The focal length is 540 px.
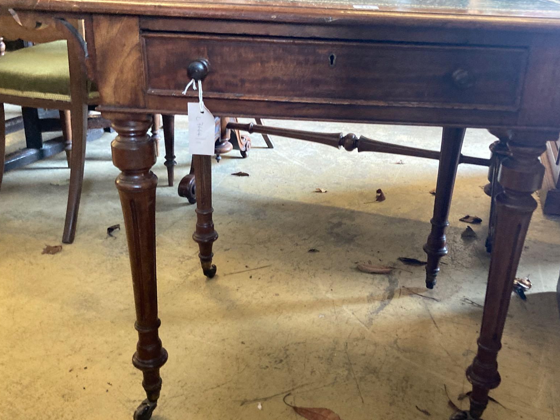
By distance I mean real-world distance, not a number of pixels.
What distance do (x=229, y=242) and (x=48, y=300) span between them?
0.65m

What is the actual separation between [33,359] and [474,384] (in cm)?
112

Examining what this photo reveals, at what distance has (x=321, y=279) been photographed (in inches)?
72.8

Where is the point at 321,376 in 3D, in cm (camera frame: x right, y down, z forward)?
(11, 44, 142)

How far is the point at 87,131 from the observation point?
307 cm

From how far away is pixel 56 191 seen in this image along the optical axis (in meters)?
2.47

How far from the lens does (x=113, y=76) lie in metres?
0.99

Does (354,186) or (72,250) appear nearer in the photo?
(72,250)

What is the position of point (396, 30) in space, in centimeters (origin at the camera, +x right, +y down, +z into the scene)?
(20, -31, 92)

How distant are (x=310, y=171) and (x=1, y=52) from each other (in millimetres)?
1800

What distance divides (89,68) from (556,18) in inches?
32.3

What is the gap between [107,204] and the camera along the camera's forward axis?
93.0 inches

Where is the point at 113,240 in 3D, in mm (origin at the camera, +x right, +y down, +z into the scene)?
(-619, 113, 2065)

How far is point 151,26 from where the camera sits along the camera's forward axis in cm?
94

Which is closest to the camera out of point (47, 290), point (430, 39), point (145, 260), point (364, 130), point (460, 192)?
point (430, 39)

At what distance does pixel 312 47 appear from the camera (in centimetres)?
94

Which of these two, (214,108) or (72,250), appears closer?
(214,108)

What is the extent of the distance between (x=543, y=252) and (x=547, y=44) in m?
1.33

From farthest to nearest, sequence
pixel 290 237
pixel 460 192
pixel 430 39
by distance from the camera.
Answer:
1. pixel 460 192
2. pixel 290 237
3. pixel 430 39

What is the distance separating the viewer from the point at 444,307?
1702mm

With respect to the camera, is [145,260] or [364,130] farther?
[364,130]

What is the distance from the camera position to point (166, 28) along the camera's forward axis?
94 centimetres

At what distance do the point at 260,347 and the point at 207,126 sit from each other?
74 centimetres
